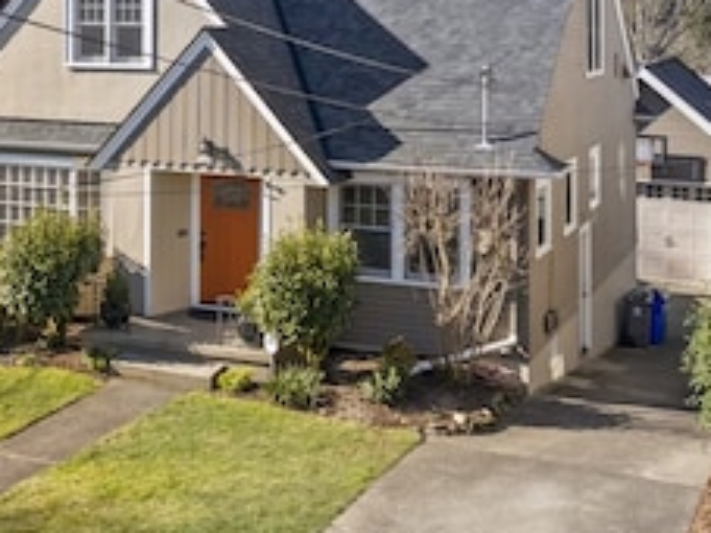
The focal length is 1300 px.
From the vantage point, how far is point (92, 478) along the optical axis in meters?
13.3

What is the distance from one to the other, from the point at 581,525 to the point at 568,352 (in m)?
8.44

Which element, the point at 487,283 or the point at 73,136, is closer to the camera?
the point at 487,283

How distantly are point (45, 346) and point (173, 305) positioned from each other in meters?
2.34

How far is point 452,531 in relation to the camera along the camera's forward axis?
12.4 m

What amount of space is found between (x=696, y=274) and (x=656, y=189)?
206cm

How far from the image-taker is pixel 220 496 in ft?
42.3

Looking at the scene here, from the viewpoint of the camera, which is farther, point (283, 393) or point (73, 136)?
point (73, 136)

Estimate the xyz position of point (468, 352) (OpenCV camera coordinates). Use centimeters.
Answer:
(142, 110, 1696)

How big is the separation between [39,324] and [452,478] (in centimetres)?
688

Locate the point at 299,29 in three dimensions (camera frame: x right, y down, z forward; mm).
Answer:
(-899, -3733, 20363)

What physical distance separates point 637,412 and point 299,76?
6.91 m

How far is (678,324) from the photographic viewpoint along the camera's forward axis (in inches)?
1018

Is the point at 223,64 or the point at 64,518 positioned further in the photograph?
the point at 223,64

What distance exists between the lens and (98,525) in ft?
39.6

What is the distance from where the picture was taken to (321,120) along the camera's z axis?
18657 millimetres

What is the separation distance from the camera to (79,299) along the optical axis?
61.5 ft

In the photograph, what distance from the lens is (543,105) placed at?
18131mm

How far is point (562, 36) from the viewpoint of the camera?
62.0 feet

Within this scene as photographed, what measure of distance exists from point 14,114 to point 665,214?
15.5 metres

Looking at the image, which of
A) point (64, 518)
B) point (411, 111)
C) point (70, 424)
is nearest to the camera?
point (64, 518)

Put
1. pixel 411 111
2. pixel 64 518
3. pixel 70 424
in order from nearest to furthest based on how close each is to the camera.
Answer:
pixel 64 518 < pixel 70 424 < pixel 411 111

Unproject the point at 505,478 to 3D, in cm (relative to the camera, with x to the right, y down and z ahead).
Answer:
(155, 221, 1391)
